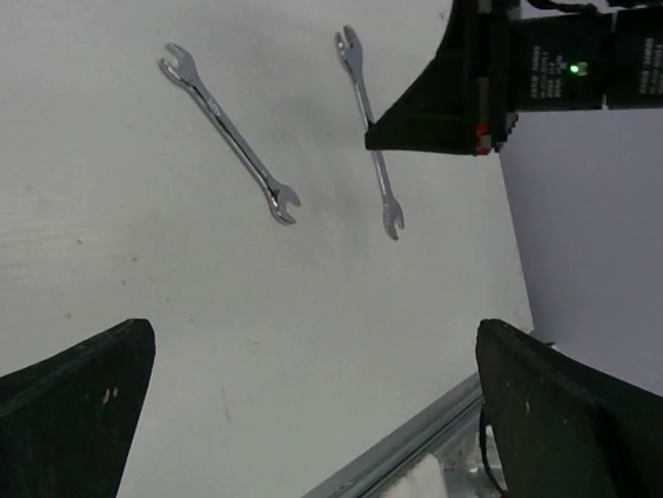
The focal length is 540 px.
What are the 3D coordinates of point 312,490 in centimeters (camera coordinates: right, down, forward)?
(-1.4, 17.7, 38.6)

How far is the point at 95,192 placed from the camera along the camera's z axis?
0.299 metres

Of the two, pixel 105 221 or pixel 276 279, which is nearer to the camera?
pixel 105 221

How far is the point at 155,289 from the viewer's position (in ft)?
1.040

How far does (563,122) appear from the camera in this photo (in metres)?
0.777

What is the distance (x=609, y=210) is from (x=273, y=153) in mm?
548

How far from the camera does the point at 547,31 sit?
0.310m

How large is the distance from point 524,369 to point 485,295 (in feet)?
1.909

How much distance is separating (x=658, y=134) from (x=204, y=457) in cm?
69.6

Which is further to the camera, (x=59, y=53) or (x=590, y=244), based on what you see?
(x=590, y=244)

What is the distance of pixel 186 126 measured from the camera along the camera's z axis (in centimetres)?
35.6

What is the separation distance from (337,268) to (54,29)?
0.845 ft

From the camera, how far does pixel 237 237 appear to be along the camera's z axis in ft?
1.222

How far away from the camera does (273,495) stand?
357 mm

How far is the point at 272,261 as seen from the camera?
1.294 ft

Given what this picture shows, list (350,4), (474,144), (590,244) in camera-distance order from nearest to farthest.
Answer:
(474,144) < (350,4) < (590,244)

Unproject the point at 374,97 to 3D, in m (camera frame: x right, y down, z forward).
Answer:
(0.043, -0.151, 0.543)

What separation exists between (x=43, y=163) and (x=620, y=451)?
0.290 metres

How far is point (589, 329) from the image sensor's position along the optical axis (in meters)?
0.778

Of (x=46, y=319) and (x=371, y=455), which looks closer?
(x=46, y=319)

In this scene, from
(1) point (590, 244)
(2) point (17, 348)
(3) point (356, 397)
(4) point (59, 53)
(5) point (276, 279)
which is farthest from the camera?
(1) point (590, 244)

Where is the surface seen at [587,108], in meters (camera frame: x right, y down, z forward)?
(0.152, -0.083, 0.320)

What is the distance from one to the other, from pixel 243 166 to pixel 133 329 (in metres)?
0.265
